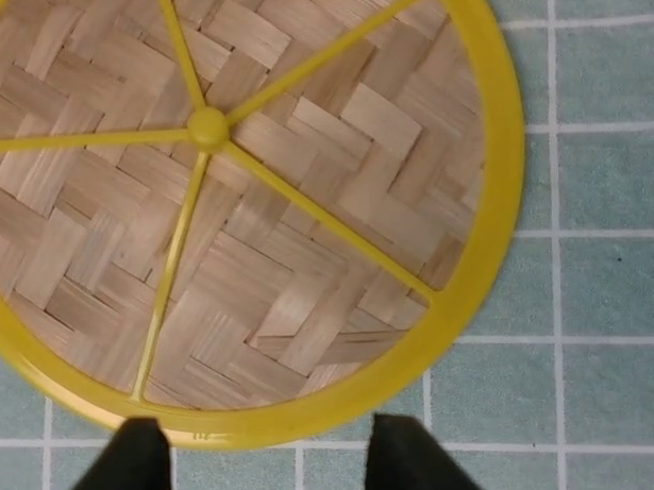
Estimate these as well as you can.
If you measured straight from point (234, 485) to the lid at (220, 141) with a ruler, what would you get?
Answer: ~12.7 centimetres
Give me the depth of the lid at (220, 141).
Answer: ~32.4 centimetres
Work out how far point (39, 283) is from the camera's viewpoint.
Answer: ~33.6 centimetres
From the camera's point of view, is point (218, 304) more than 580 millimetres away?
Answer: no
